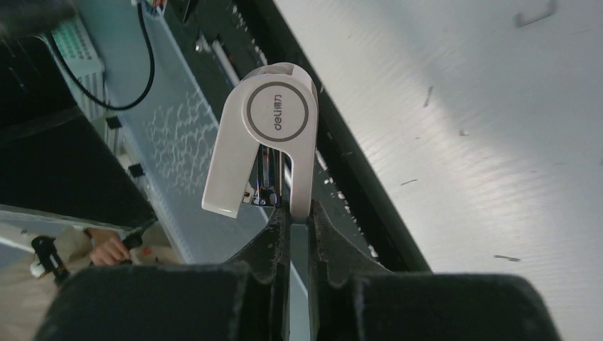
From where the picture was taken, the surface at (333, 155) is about 10.0 in away.
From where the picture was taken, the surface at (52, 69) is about 5.4 in away.
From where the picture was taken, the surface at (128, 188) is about 5.2 in away.
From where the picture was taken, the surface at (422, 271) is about 8.9 in away.
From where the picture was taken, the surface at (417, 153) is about 7.7 in away.
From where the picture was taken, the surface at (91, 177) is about 5.1 in away.
